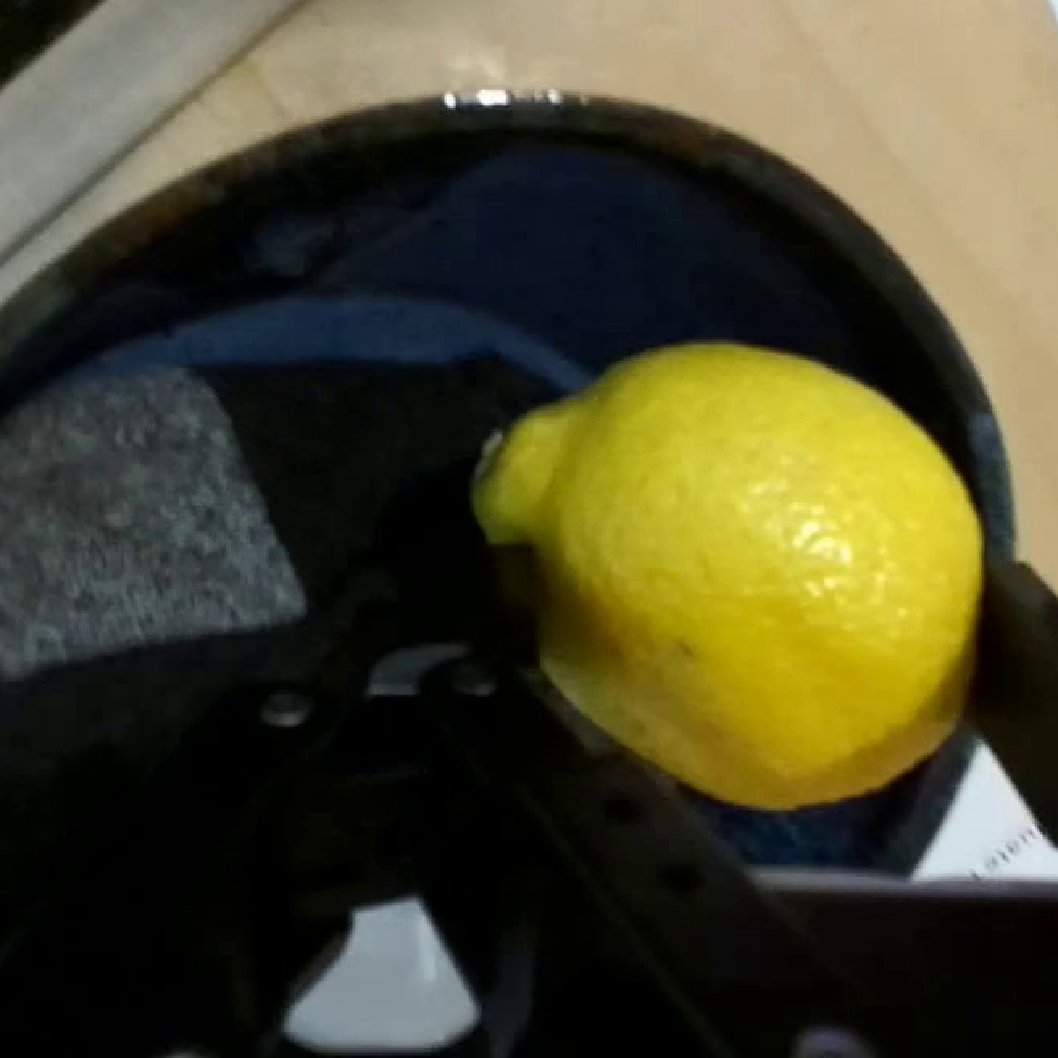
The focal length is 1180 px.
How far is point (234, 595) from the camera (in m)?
0.19
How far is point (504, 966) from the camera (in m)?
0.11
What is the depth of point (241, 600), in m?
0.19
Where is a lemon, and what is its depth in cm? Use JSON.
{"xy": [736, 507], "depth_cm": 14.9}
